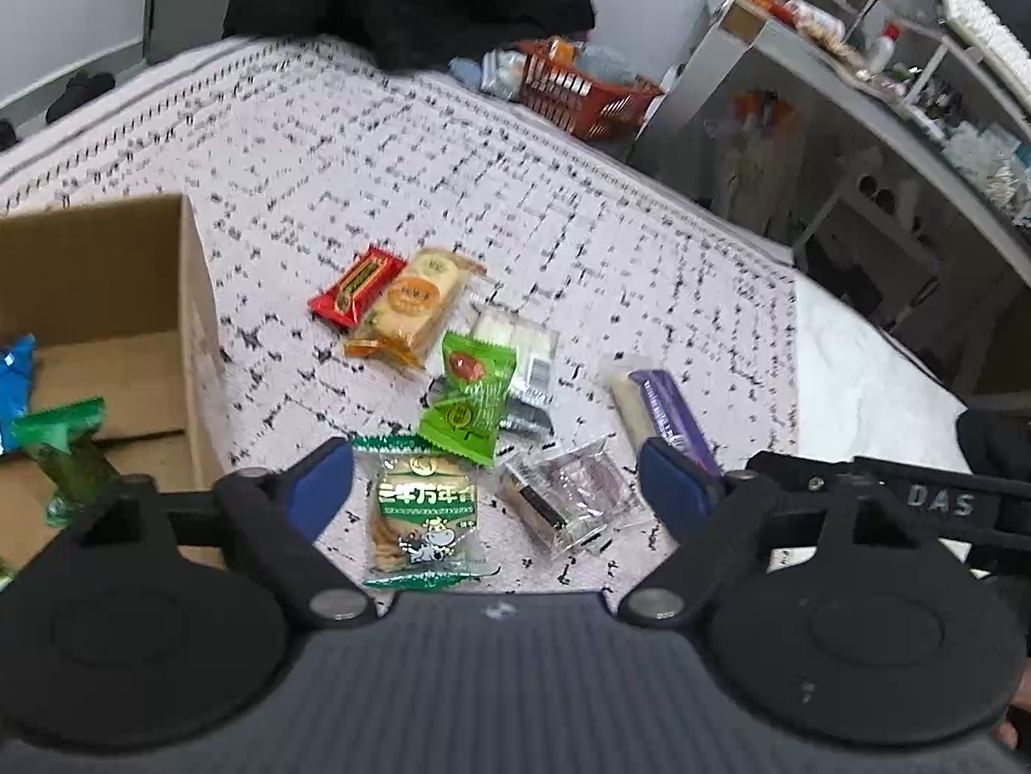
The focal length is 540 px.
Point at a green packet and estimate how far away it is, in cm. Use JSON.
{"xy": [460, 423], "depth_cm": 26.8}
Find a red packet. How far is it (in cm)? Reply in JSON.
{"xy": [343, 305], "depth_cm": 31.9}
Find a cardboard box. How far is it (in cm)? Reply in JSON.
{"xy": [109, 286], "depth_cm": 23.1}
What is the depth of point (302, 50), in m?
0.523
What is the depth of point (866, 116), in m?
0.441
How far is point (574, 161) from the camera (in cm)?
53.5
